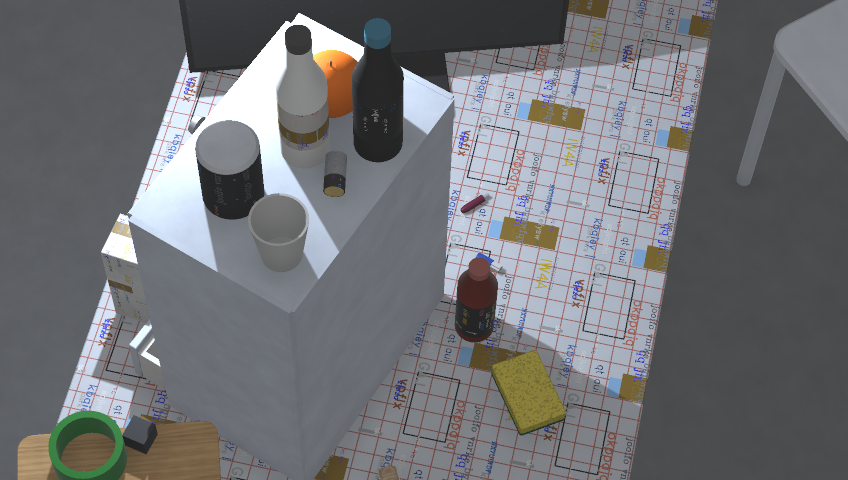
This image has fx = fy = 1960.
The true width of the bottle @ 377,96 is 0.06 meters.
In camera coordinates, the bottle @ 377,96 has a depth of 2.25 meters.
